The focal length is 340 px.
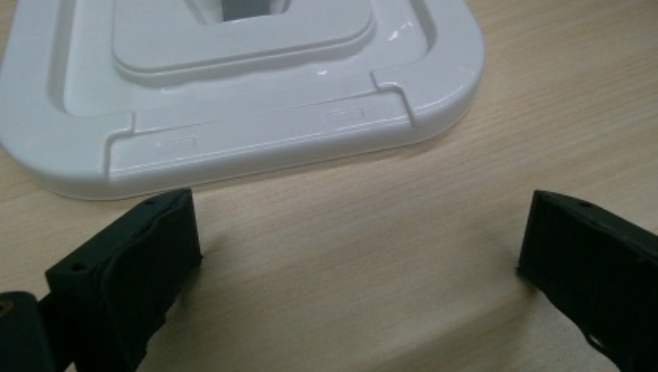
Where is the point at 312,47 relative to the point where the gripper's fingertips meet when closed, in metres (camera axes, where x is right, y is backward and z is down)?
(-0.015, -0.007, -0.057)

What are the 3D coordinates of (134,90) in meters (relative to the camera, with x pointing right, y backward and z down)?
(-0.069, -0.119, -0.034)

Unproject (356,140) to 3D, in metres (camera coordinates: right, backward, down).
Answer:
(0.009, -0.107, -0.015)

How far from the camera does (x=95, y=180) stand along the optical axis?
99 millimetres

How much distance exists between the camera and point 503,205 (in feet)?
0.346

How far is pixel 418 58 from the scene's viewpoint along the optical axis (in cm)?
12.4

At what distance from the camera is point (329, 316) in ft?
0.299

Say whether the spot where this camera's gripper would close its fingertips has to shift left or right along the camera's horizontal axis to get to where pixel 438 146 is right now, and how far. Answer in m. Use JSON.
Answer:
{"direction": "right", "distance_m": 0.028}

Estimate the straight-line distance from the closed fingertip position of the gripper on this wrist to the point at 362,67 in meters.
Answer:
0.052

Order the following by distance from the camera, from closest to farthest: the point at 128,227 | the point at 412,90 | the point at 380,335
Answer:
1. the point at 128,227
2. the point at 380,335
3. the point at 412,90

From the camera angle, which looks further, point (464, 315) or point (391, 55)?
point (391, 55)

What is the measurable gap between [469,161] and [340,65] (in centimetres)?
5.7

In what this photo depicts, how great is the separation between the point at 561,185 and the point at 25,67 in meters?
0.185

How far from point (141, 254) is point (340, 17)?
0.346 feet

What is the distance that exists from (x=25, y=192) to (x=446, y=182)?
0.136 metres

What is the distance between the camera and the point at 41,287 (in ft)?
0.310

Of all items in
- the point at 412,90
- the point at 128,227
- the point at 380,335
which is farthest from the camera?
the point at 412,90

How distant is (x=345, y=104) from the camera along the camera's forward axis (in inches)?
4.30

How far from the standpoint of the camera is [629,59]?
0.436ft

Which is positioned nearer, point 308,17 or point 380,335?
point 380,335

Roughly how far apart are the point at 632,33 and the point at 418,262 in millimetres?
138

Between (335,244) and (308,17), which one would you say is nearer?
(335,244)

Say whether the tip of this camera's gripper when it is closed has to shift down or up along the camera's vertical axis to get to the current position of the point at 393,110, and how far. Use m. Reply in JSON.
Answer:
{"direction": "up", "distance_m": 0.032}

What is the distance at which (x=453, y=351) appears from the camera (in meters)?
0.087

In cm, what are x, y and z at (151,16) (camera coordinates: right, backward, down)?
(-6.8, -12.7, -6.5)

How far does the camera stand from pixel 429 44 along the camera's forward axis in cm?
12.4

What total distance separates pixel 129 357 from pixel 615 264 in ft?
0.297
